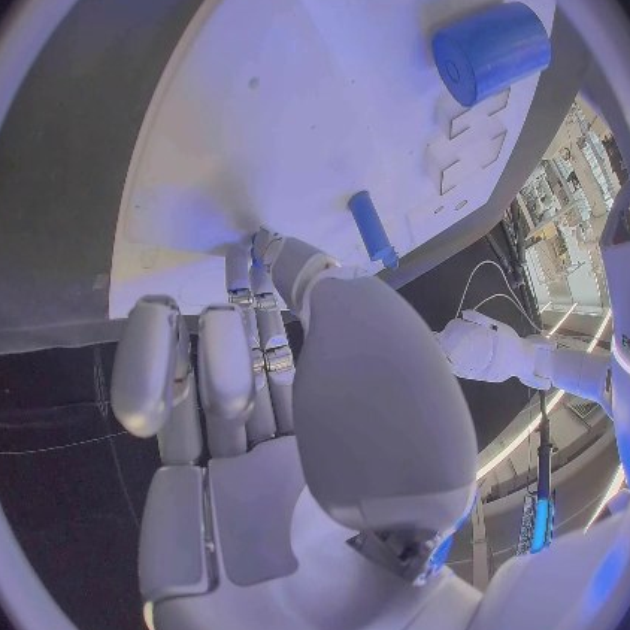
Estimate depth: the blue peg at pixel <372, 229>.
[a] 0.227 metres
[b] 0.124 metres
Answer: b
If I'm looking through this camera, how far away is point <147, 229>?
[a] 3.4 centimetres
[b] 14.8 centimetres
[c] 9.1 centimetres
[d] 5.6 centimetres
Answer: c
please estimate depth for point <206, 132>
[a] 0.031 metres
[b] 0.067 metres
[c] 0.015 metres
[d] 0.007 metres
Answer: b
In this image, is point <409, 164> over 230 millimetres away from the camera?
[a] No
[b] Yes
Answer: a
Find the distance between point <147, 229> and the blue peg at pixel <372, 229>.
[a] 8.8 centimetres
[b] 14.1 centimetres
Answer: b
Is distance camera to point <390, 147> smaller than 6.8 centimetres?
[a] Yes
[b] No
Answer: b
